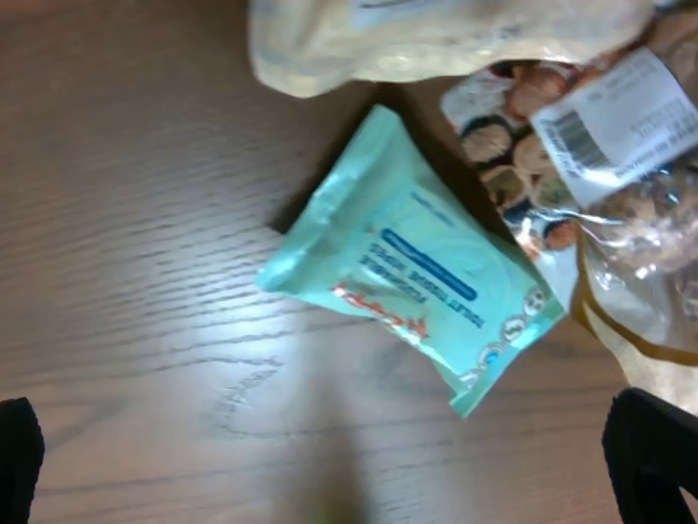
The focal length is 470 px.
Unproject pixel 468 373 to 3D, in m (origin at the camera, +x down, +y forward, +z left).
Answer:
(0.049, 0.210, -0.052)

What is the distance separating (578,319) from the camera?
199 millimetres

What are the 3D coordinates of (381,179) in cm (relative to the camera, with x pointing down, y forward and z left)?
(-3.2, 18.2, -1.2)

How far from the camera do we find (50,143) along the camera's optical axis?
190 millimetres

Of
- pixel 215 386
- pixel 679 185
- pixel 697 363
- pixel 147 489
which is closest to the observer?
pixel 679 185

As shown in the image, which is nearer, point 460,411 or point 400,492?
point 460,411

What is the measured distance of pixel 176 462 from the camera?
0.884ft

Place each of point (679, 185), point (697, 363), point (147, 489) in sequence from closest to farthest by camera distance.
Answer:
point (679, 185)
point (697, 363)
point (147, 489)

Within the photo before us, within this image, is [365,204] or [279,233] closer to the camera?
[365,204]

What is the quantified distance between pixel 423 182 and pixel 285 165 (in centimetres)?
6.0

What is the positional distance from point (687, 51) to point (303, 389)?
21.8cm

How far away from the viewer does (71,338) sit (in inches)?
9.02

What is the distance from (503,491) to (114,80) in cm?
31.2

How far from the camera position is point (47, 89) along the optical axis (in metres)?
0.181

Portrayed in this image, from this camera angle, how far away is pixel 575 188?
7.11 inches

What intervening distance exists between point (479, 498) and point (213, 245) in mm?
231

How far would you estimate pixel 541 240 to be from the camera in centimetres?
18.9

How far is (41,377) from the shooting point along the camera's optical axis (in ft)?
0.779

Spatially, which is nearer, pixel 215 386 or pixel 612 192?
pixel 612 192

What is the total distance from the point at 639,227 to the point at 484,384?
0.306ft

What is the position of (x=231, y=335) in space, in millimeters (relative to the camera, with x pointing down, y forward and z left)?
(37, 236, 59)

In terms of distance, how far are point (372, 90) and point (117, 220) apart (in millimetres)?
125

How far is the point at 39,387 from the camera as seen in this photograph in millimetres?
240
